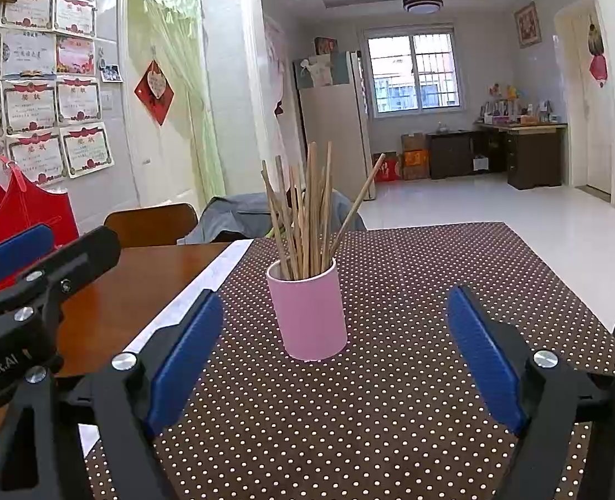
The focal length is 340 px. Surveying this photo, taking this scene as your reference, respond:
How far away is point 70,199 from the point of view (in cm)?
112.9

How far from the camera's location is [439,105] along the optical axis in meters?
4.428

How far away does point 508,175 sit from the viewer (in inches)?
139.69

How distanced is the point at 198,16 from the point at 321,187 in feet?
7.917

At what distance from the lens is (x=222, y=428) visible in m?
0.309

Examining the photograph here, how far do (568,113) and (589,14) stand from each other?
3.821 ft

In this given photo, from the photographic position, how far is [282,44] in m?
3.126

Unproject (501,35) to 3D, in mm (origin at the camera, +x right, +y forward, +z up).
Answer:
(2831, 3688, 3068)

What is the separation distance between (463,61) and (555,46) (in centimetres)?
164.3

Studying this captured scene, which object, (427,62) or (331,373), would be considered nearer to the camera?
(331,373)

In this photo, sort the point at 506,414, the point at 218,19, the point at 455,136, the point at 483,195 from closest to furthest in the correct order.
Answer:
1. the point at 506,414
2. the point at 218,19
3. the point at 483,195
4. the point at 455,136

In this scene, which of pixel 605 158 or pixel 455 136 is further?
pixel 455 136

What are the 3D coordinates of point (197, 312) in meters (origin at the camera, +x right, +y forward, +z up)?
(-0.035, 0.104, -0.020)

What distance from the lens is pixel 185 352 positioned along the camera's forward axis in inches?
3.56

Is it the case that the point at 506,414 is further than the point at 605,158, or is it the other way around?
the point at 605,158

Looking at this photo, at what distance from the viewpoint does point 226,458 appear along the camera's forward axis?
272 millimetres

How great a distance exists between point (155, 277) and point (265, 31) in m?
2.688

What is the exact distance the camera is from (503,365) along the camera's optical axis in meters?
0.074

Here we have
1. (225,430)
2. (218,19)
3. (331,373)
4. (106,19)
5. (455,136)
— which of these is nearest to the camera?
(225,430)

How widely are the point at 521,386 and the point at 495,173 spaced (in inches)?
192.97

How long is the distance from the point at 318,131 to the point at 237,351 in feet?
11.920

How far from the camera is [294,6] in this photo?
3.475 m

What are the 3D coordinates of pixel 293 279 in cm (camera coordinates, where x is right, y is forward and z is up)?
(-1.7, 41.9, -3.6)
